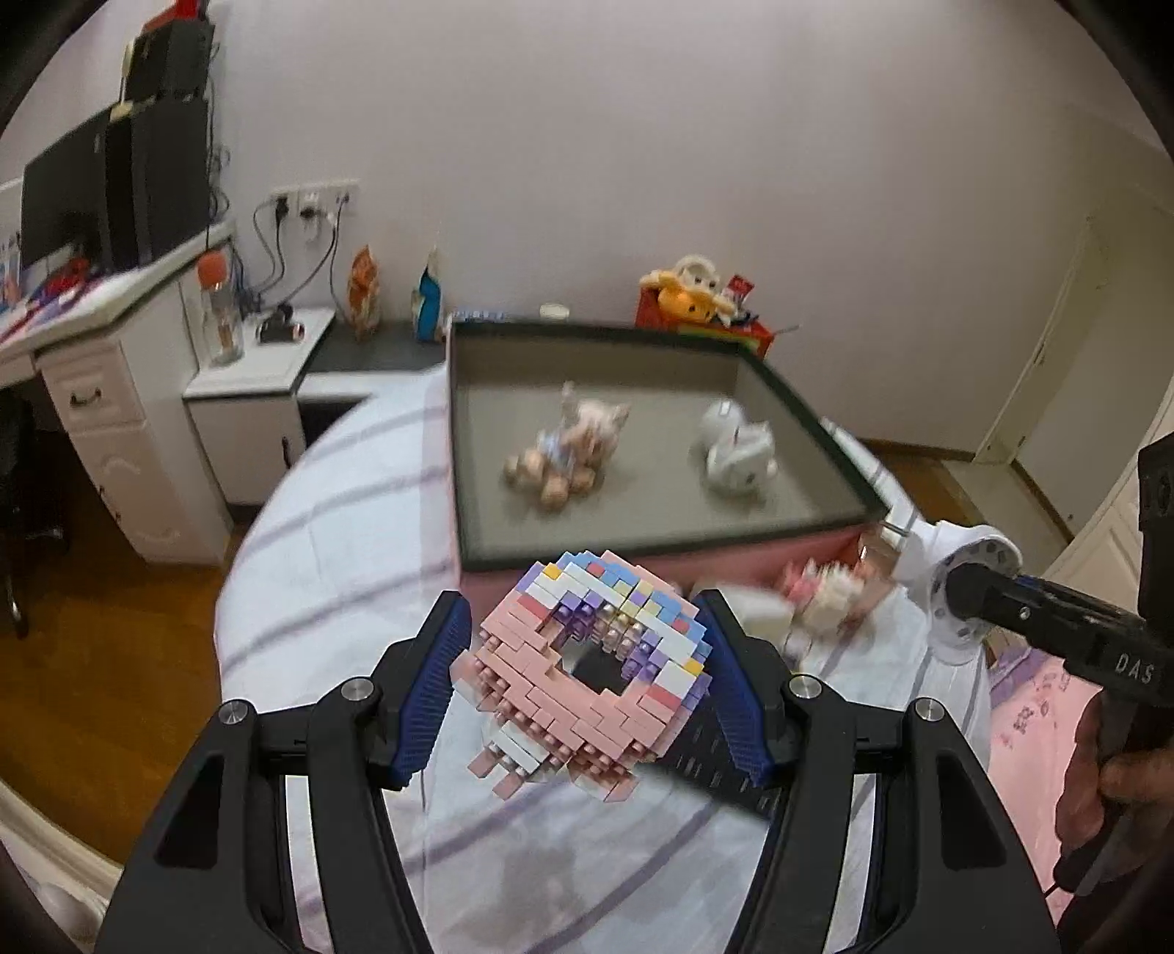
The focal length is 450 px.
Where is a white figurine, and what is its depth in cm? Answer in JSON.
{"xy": [734, 452], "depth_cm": 30.1}
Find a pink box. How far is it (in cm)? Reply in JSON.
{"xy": [646, 456], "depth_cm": 34.0}
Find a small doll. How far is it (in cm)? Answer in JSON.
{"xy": [566, 456], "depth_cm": 27.4}
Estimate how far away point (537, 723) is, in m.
0.086
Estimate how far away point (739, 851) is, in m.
0.147
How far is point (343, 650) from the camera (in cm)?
18.9
